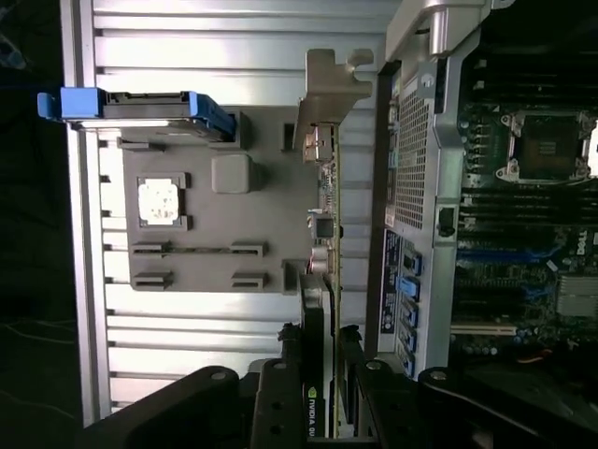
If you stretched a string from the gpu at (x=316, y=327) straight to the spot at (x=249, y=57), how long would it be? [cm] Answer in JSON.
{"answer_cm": 34.8}
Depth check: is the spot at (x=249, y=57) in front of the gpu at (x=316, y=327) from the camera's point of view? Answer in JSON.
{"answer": false}
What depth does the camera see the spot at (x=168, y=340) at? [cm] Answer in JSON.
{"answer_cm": 44.8}
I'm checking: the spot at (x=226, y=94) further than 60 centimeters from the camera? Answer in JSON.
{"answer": false}
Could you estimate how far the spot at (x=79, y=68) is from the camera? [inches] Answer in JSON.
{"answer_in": 16.1}
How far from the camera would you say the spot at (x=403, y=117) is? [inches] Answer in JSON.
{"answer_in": 13.3}
